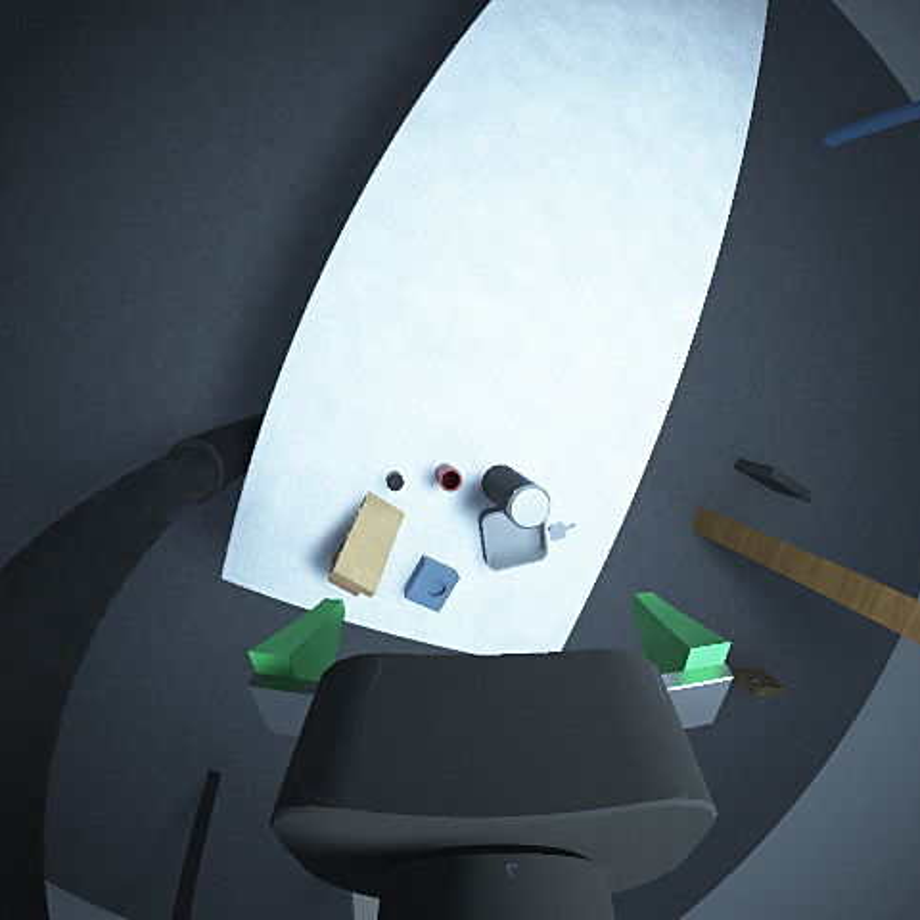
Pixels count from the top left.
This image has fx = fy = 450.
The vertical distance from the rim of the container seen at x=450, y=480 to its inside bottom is 45 mm.
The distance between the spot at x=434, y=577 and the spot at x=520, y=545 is 139 mm.
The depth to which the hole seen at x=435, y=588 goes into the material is 10 mm.
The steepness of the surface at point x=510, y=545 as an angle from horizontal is 0 degrees.
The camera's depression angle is 75 degrees.
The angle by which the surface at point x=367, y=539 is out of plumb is 39 degrees.
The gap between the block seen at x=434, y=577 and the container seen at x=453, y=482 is 106 mm.
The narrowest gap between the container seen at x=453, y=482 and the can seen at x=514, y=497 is 37 mm.
